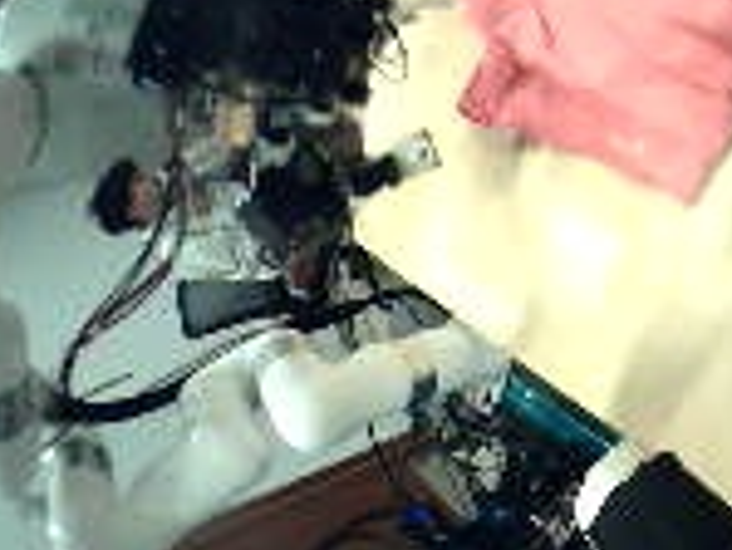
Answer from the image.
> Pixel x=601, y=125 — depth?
27.8 centimetres.
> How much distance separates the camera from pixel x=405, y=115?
60.0 centimetres.
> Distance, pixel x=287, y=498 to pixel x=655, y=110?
181.9 centimetres.
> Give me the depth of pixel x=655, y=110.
21.7 centimetres.
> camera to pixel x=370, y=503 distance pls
155.5 centimetres.
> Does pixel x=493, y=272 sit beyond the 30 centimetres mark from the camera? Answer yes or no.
Yes.
